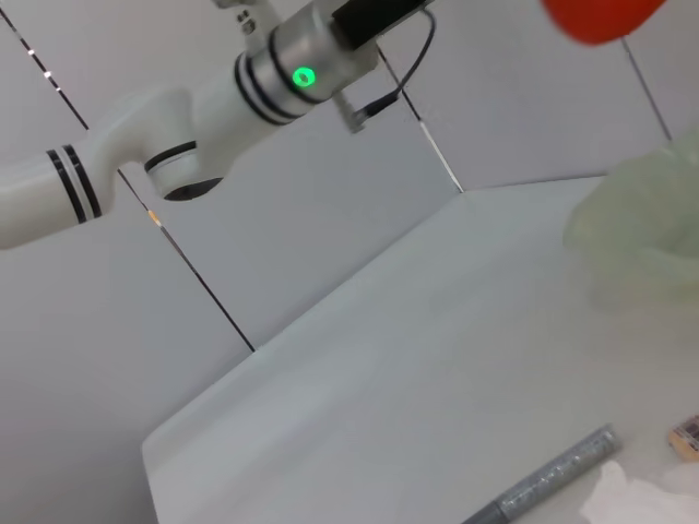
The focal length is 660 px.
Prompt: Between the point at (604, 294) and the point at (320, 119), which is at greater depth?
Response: The point at (320, 119).

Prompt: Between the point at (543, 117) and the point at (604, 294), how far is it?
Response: 12.4 in.

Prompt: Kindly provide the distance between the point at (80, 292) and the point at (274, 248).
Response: 10.2 in.

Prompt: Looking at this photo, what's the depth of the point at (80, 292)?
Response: 33.2 in.

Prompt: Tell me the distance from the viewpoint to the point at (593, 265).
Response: 19.4 in.

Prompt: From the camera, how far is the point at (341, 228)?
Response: 38.4 in.

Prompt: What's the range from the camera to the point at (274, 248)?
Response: 37.1 in.

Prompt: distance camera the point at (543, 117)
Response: 30.7 in.

